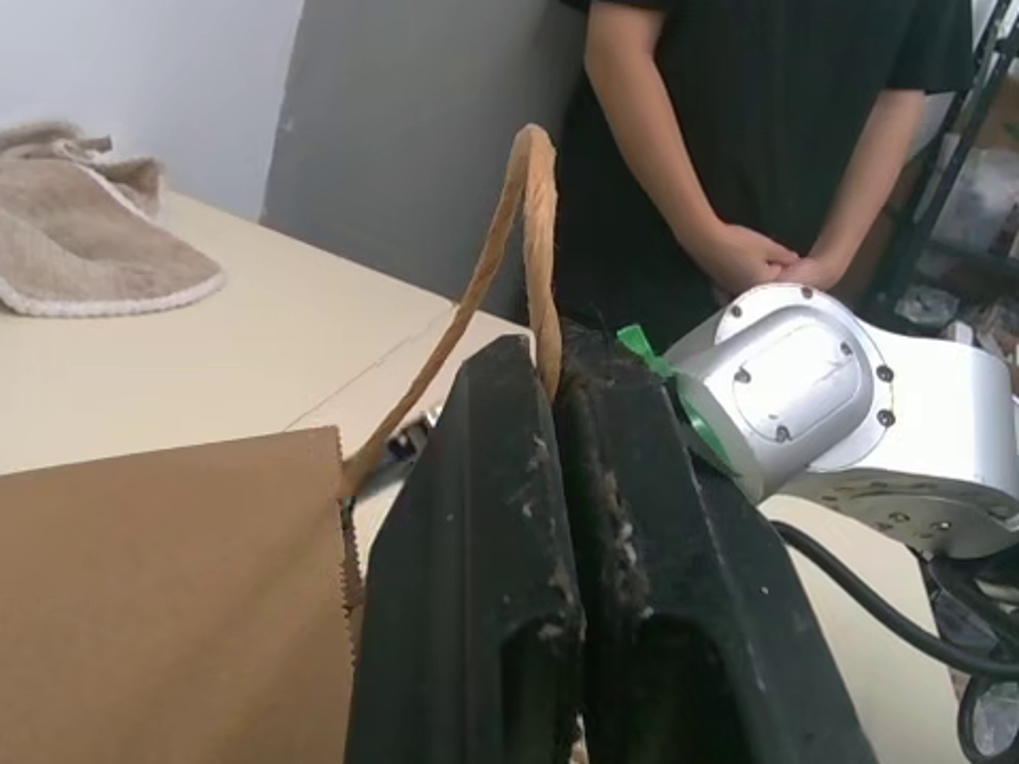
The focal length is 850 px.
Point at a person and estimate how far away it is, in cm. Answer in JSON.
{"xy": [756, 58], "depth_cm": 90.8}
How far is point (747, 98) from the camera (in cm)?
91.8
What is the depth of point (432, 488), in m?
0.069
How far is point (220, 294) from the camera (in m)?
0.641
